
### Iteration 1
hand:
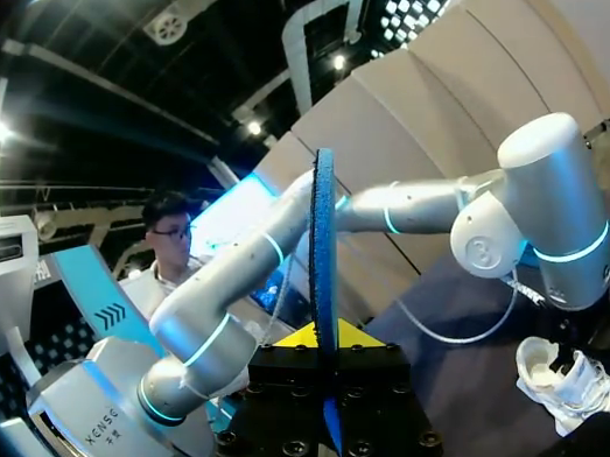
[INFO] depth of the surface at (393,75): 6 ft
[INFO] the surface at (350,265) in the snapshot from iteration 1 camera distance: 7 ft
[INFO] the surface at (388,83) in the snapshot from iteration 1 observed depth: 5 ft

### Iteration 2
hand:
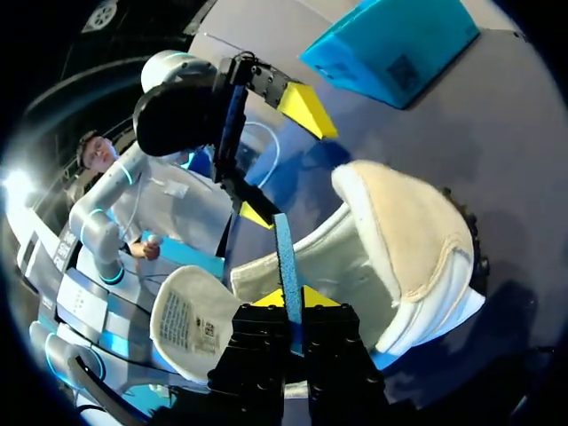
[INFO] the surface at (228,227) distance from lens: 3 ft
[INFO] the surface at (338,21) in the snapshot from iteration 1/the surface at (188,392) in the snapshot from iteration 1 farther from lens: the surface at (338,21) in the snapshot from iteration 1
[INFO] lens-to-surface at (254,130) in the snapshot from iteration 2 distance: 6 ft
